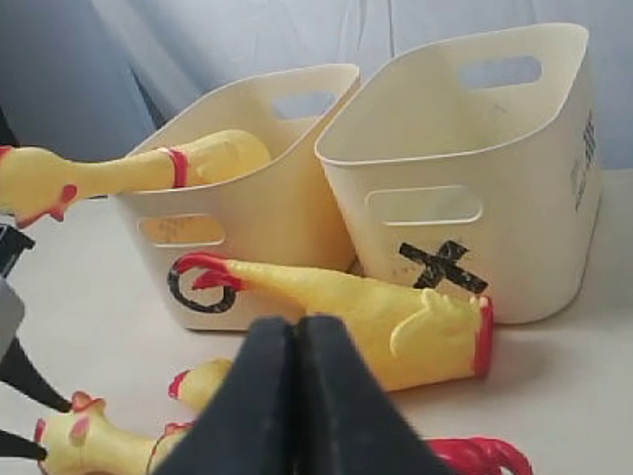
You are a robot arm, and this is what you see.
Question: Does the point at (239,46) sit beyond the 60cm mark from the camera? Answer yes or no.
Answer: yes

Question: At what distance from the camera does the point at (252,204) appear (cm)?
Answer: Somewhere near 58.9cm.

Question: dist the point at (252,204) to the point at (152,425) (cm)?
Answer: It's about 17.6cm.

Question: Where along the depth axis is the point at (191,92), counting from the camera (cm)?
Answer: The depth is 120.5cm.

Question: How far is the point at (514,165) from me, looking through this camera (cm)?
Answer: About 50.3cm from the camera.

